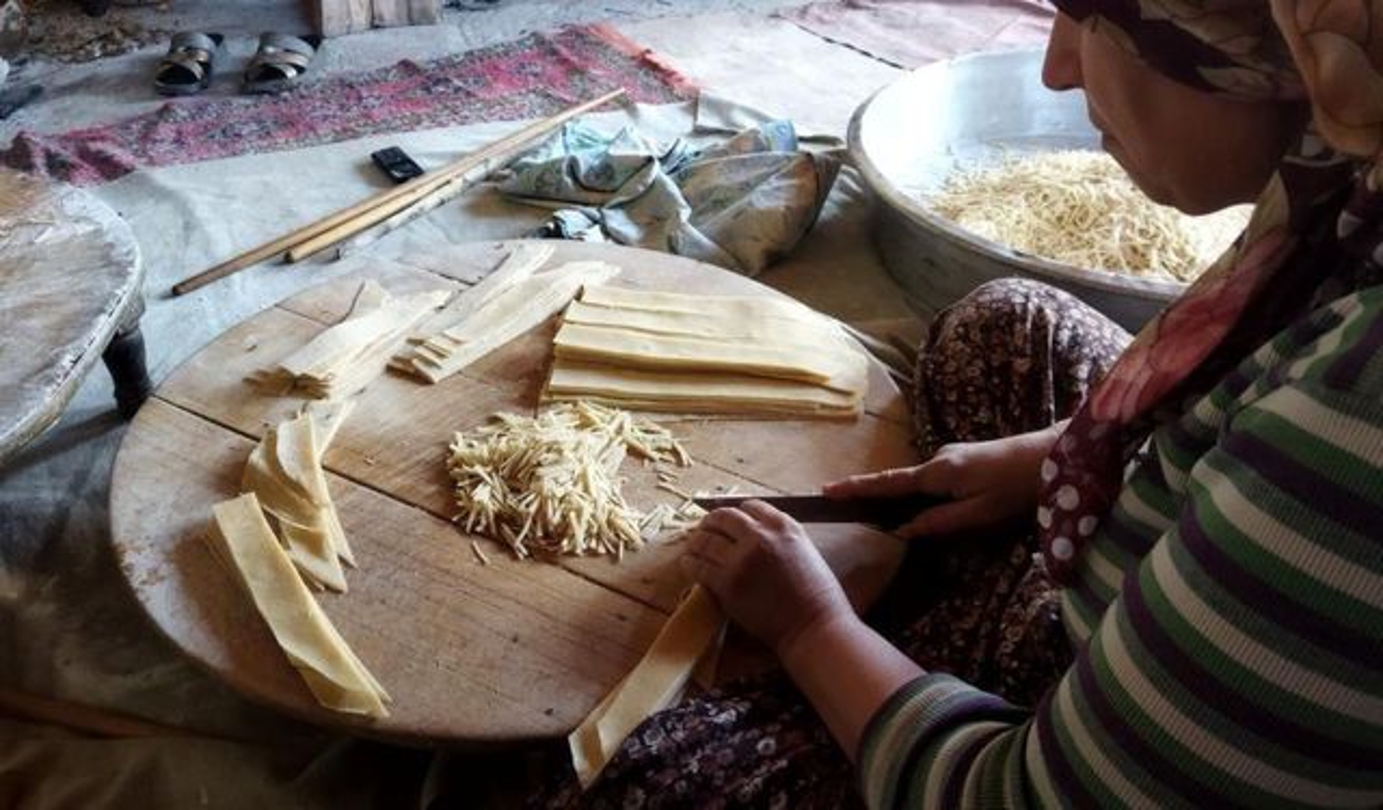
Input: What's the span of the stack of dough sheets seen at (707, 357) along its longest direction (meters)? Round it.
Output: 0.3
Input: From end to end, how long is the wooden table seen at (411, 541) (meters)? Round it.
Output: 0.7
